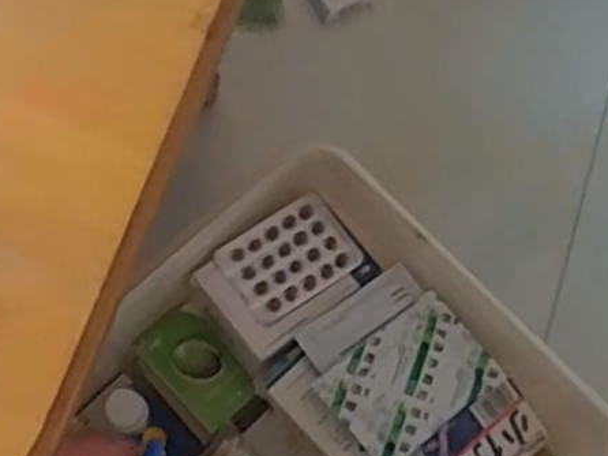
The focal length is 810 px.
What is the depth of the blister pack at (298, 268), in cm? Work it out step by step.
Edge pixels: (237, 292), (340, 223)
True span: about 7.7 cm
Span in the image = sqrt((340 - 237)^2 + (292 - 223)^2) = 124 px
Depth = focal length * true span / span in the image = 810 * 7.7 / 124 = 50.3 cm
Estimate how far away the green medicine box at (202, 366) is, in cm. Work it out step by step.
Edge pixels: (154, 323), (235, 417)
True span: about 8.4 cm
Span in the image = sqrt((235 - 154)^2 + (417 - 323)^2) = 124 px
Depth = focal length * true span / span in the image = 810 * 8.4 / 124 = 54.9 cm
